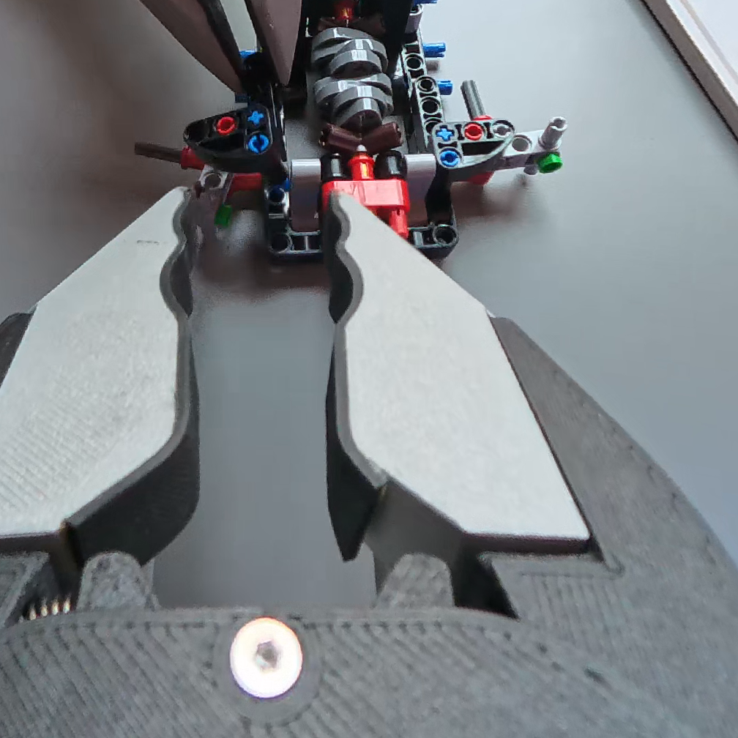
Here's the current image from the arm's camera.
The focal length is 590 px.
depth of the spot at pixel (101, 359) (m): 0.081
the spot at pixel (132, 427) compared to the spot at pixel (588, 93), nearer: spot at pixel (132, 427)
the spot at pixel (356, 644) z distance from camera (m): 0.057
